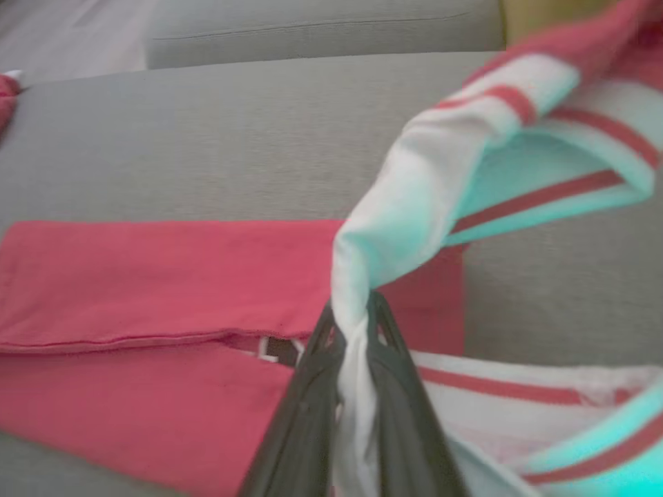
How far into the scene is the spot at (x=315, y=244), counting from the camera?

21.0 cm

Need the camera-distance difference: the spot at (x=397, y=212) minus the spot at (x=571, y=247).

-9.5 cm

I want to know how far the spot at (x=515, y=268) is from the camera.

19.2 cm

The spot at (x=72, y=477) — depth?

18.0 cm

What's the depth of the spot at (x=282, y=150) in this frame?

27.4 cm

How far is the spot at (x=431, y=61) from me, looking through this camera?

33.3 cm

